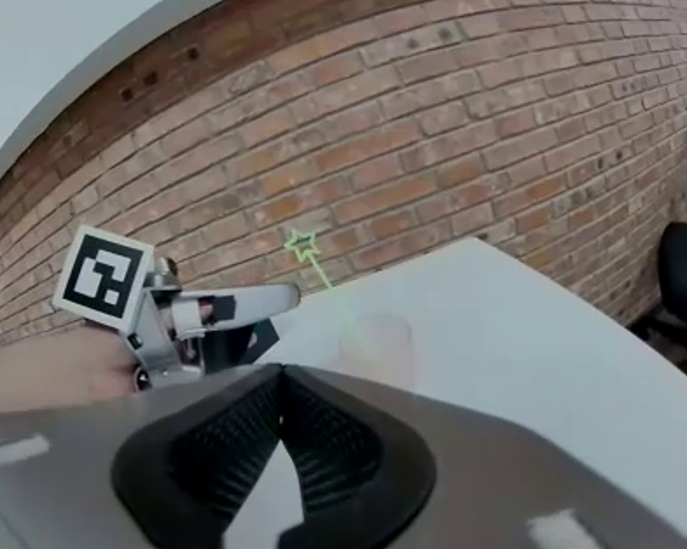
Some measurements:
Query: How far is the cup seen at 381,347 located from the spot at 247,238? Round it. Reply in plain English.
Result: Straight line: 42 centimetres.
Query: The cup seen at 381,347 vs the spot at 200,161, which is nearer the lens? Reply in plain English.
Result: The cup seen at 381,347, I think.
Query: How far back from the lens is the spot at 91,21? Round it. Reply in plain English.
Result: That's 21 centimetres.
